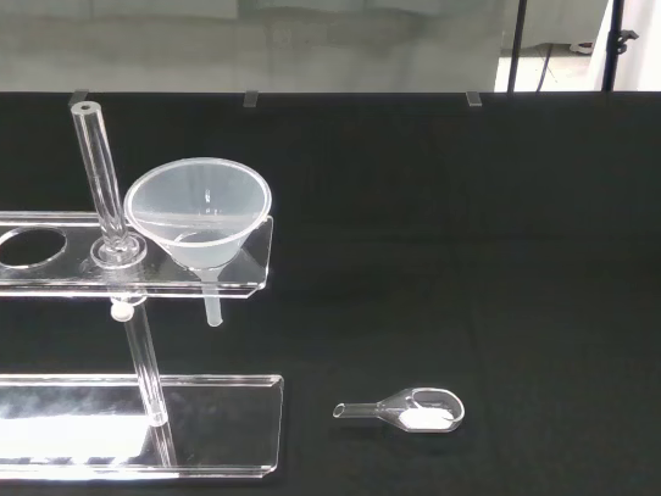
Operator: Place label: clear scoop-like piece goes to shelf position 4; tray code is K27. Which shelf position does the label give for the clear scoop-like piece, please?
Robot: The label gives shelf position 4.
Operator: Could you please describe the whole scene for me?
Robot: A clear plastic stand with two levels and an upright post is on the left of a black-covered surface, with a translucent cone-shaped funnel resting in its upper shelf. To the right lies a small, clear piece with a rounded, open bowl and a narrow tube. Behind the surface there is a grey area, with dark poles at the upper right.
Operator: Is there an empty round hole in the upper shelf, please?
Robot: Yes, there is.
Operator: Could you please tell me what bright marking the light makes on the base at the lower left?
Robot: It makes a broad, glaring white patch of reflection.
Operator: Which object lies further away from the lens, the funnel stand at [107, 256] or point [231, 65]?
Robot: Point [231, 65].
